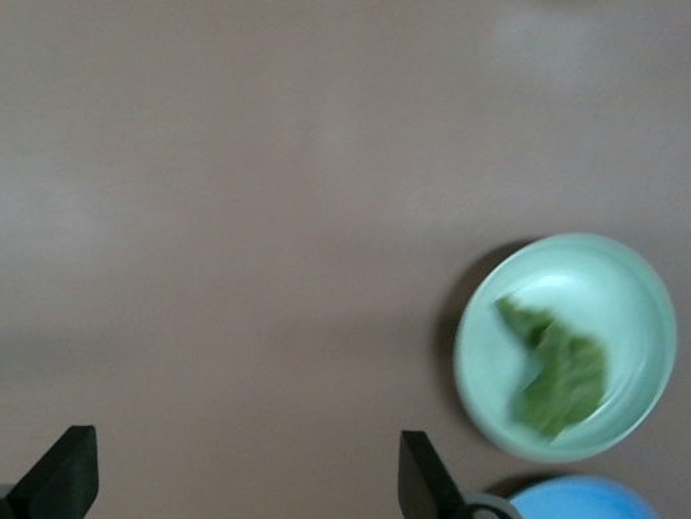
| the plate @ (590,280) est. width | 21 cm |
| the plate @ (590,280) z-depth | 46 cm |
